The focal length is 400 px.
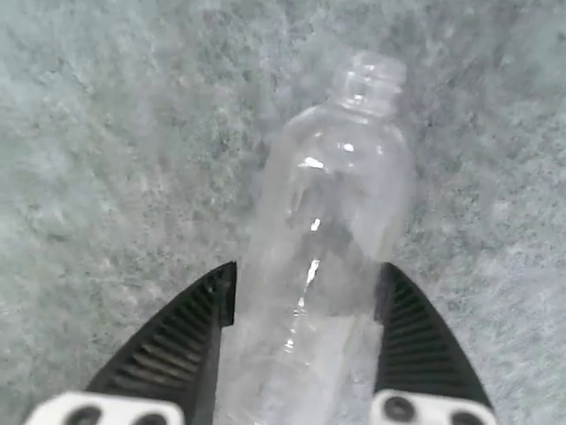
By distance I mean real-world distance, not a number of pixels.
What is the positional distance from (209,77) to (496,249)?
0.391ft

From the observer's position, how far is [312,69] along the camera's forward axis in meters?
0.12

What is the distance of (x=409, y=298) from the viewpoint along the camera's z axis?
112 millimetres

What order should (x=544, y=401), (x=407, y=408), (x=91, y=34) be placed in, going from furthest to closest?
(x=544, y=401)
(x=91, y=34)
(x=407, y=408)

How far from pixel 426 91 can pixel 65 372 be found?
164mm

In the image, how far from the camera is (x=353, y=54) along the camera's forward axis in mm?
124

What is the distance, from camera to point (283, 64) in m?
0.12

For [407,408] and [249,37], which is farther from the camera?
[249,37]

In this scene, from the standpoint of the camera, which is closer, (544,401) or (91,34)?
(91,34)

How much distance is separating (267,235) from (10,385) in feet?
0.38

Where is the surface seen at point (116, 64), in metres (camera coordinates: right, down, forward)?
(-0.052, -0.045, 0.120)

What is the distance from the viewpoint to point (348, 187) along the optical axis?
130 mm

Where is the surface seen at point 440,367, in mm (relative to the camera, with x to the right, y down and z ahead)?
(33, 34, 88)

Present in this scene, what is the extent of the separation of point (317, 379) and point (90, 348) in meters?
0.09

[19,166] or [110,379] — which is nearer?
[110,379]

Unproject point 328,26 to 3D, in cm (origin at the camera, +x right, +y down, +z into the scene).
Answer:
(1.1, -5.7, 12.1)

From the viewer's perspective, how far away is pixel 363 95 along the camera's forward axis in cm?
12.8

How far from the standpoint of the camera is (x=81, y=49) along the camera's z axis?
0.12 meters

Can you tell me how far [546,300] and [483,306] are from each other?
0.087 ft

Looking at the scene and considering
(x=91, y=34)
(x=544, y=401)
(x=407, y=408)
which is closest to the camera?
(x=407, y=408)

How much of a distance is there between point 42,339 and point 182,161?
0.280 ft

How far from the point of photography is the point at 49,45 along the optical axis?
0.12 m

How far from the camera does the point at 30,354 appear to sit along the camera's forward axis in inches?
5.81
